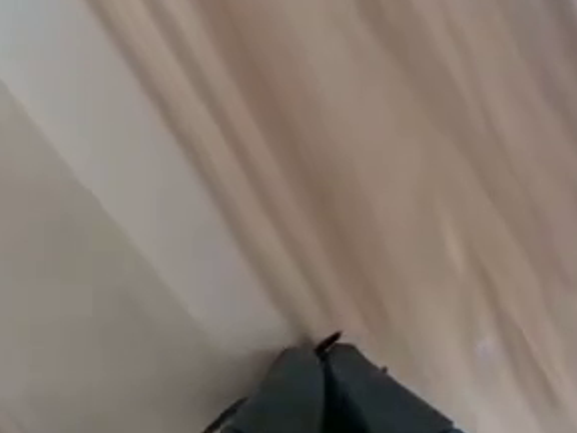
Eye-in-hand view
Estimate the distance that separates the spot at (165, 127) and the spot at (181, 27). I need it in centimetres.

My estimate is 1.4 cm.

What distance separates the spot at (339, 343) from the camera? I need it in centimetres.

About 10.5 cm from the camera.

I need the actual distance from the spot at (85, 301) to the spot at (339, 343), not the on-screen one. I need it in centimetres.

approx 4.1 cm

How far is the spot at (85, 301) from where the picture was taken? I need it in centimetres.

The depth is 9.8 cm.

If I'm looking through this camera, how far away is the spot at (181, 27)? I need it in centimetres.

Approximately 8.9 cm.

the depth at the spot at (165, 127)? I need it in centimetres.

Around 9.3 cm.

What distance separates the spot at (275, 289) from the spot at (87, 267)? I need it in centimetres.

About 2.9 cm.

